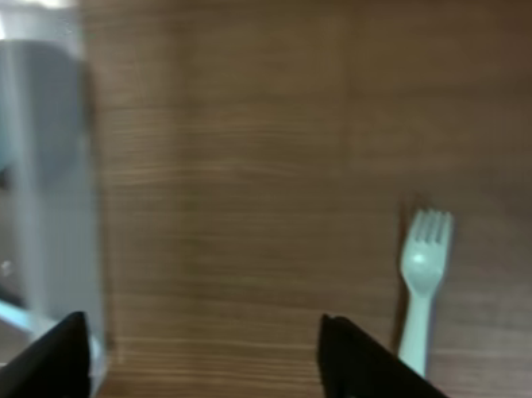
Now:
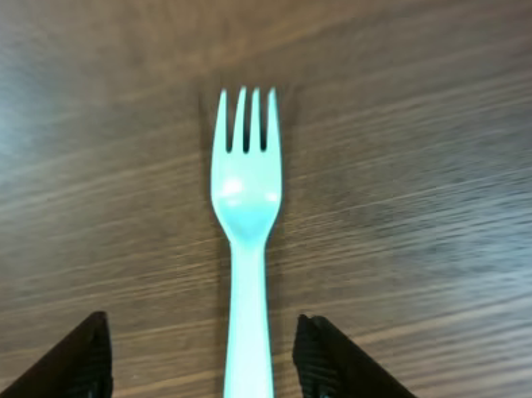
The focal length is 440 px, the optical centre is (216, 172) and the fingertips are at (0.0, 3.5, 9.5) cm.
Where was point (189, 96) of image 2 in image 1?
[396, 201]
